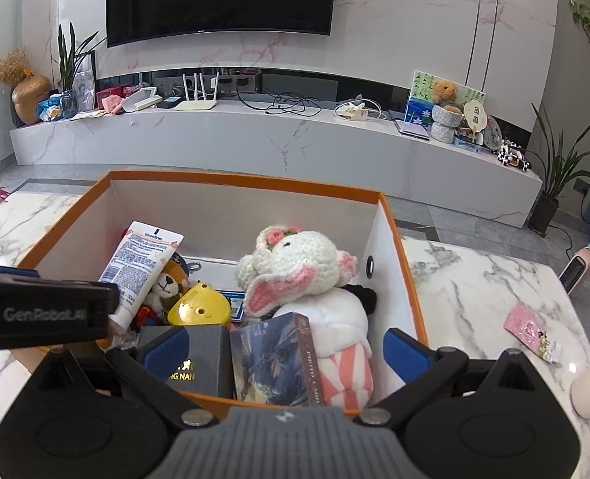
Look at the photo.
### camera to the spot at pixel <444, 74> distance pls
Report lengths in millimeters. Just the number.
1198

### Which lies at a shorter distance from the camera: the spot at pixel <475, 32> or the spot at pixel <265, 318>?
spot at pixel <265, 318>

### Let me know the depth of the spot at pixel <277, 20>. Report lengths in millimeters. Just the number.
1096

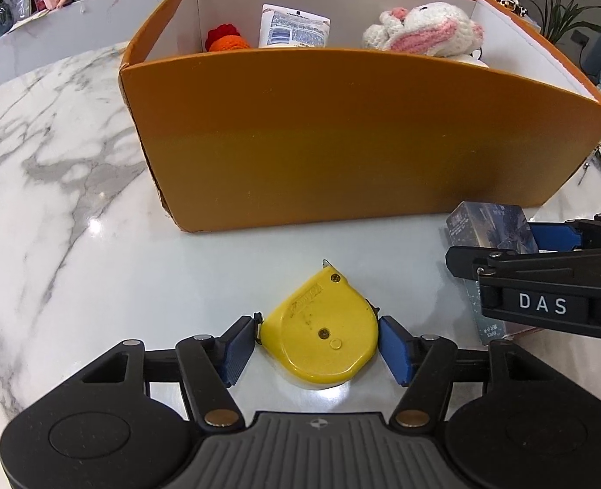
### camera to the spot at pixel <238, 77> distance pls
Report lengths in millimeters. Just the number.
108

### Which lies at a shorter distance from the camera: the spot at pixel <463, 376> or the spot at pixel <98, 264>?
spot at pixel <463, 376>

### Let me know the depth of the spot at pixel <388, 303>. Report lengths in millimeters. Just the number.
179

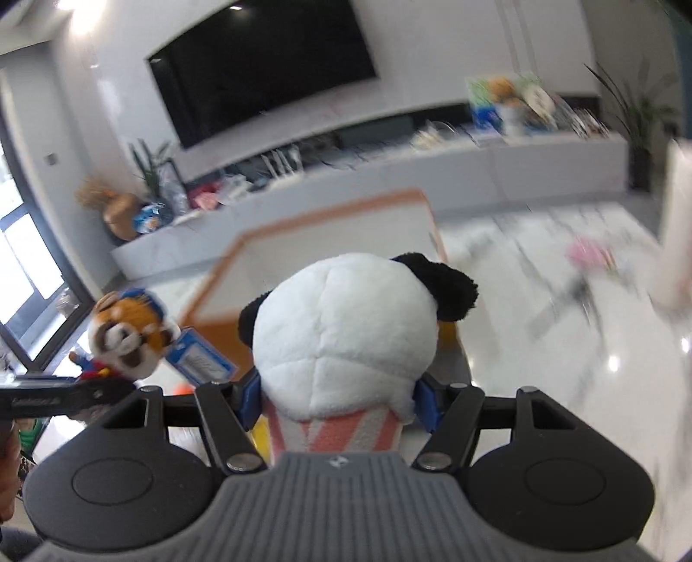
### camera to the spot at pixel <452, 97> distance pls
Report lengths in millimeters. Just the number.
1333

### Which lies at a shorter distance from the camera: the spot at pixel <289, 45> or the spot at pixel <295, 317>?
spot at pixel <295, 317>

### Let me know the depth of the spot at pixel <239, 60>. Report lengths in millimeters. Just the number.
1285

